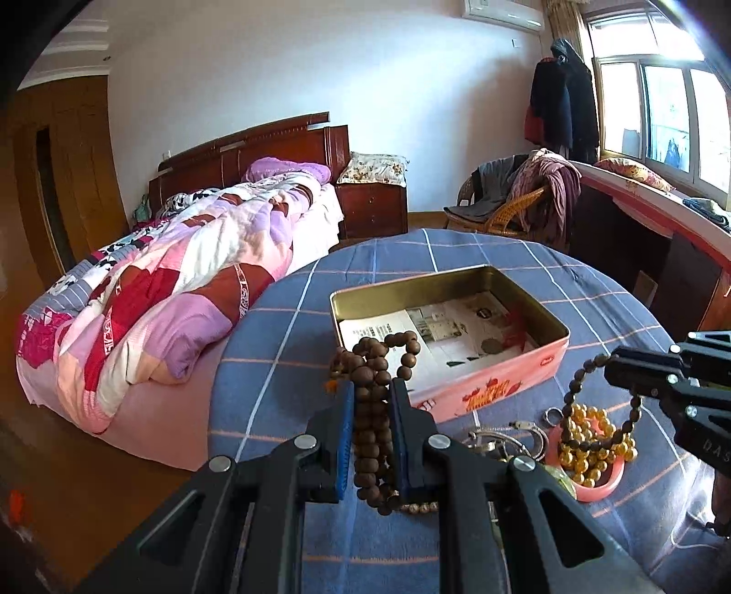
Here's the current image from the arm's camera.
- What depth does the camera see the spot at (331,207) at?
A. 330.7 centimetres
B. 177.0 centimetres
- B
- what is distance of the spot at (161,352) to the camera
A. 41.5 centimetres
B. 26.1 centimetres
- A
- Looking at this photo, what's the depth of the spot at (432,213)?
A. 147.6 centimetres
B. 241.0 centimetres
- B
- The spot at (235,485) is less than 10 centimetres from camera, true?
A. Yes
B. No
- A
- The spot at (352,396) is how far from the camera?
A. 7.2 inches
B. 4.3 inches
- B
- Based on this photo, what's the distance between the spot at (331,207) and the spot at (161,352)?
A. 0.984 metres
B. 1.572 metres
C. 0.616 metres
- B
